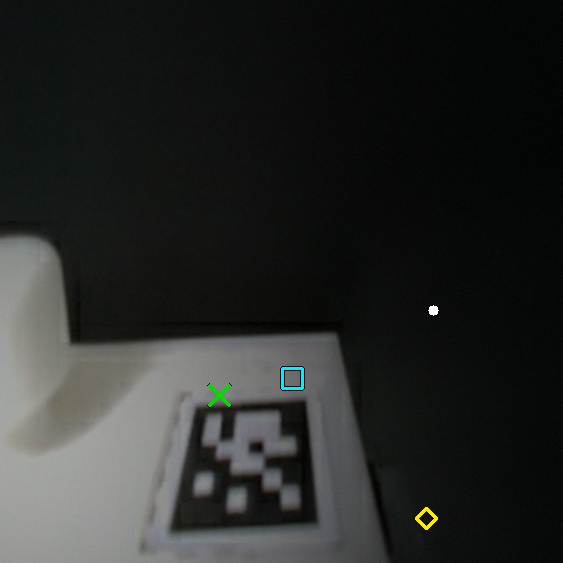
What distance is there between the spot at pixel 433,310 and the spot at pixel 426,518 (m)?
I get 0.035 m.

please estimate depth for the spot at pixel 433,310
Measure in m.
I'd estimate 0.105 m.

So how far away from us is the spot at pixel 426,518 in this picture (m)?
About 0.114 m.

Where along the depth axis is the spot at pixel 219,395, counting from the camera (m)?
It's roughly 0.073 m from the lens.

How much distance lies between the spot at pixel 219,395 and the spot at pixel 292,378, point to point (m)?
Around 0.014 m.

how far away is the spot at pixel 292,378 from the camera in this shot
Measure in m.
Approximately 0.076 m.

